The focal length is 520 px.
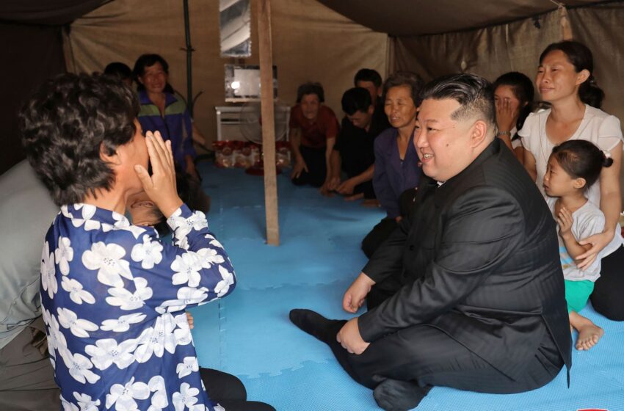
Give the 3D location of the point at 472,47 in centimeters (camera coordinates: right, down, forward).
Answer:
(143, -141, 461)

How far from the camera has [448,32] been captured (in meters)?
4.97

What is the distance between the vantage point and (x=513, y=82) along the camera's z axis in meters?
3.40

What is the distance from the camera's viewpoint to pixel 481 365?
187cm

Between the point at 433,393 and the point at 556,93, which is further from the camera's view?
the point at 556,93

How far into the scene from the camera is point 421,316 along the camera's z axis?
1.84 m

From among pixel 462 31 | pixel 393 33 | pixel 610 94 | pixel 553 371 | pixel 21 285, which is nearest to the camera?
pixel 21 285

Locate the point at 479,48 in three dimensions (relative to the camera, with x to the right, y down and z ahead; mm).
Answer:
(1460, -1377, 4523)

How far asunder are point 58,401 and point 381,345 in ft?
3.68

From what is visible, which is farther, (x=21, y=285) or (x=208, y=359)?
(x=208, y=359)

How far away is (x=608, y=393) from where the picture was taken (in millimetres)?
1979

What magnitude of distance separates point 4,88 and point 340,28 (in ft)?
13.0

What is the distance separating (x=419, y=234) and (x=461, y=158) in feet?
1.21

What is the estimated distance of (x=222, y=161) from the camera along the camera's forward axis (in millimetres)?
6285

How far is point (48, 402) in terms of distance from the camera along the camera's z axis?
166 cm

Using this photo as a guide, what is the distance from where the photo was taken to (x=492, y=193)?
1743mm

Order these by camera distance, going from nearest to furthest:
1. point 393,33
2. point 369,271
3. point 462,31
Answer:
point 369,271, point 462,31, point 393,33

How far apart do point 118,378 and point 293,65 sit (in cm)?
596

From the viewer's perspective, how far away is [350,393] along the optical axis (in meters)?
2.03

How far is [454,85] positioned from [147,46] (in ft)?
17.8

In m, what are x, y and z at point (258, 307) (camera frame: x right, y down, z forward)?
(-0.29, 0.54, 2.76)

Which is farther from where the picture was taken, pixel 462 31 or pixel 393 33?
pixel 393 33

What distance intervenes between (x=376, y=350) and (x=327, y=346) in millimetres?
450
